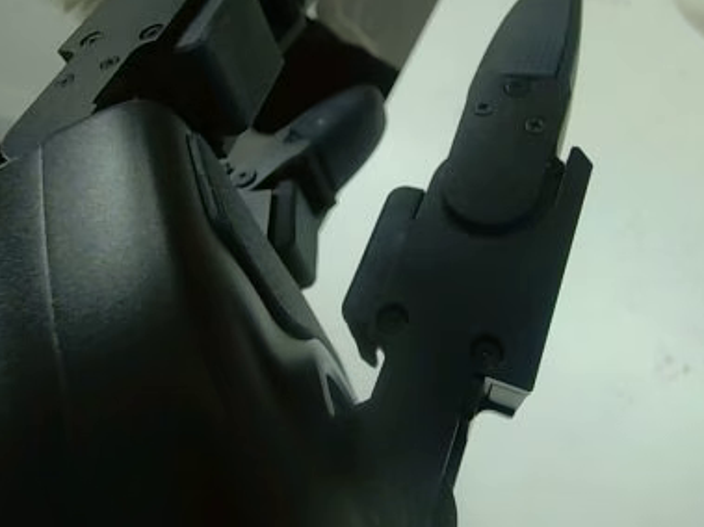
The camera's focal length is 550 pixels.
Checking point x=701, y=433 against point x=407, y=99, the one with less depth is point x=701, y=433.
The Euclidean distance from point x=675, y=110 to point x=606, y=210 measures 6.4 cm.
Relative to the camera, point x=617, y=407 sits at a depth of 28.3 cm.
Along the camera's viewing axis, point x=606, y=210 is 31.5 cm out.
